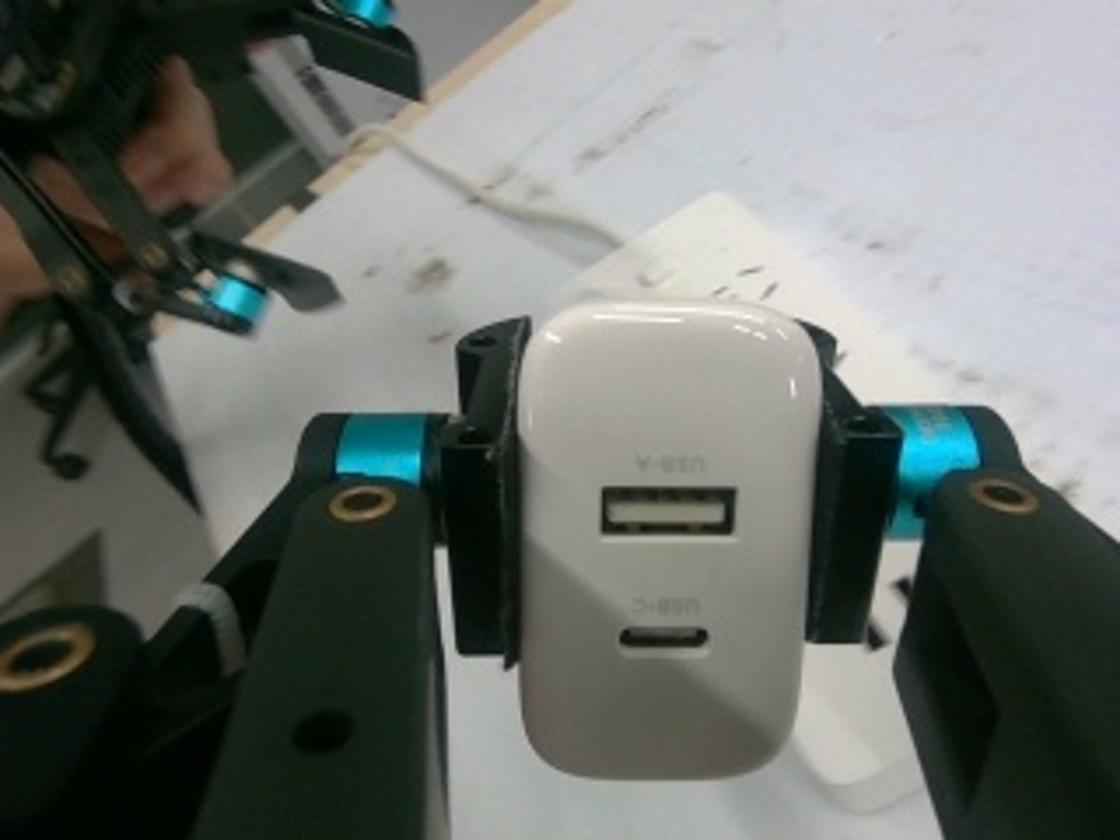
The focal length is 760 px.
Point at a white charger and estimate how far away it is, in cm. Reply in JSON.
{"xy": [666, 393], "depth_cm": 8.8}
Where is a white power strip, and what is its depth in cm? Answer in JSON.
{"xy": [708, 253], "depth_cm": 29.0}
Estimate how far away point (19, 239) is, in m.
0.259
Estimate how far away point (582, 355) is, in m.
0.088
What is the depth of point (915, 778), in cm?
17.8
